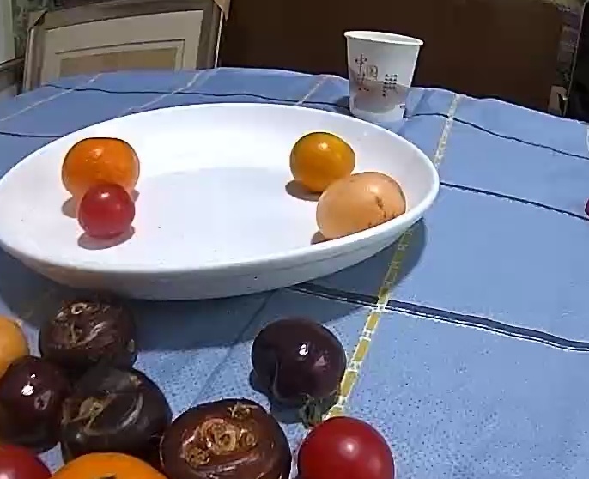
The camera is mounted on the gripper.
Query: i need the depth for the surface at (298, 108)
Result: 40.7 cm
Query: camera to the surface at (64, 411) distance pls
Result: 15.9 cm
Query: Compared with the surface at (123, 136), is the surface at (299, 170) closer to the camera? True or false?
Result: true
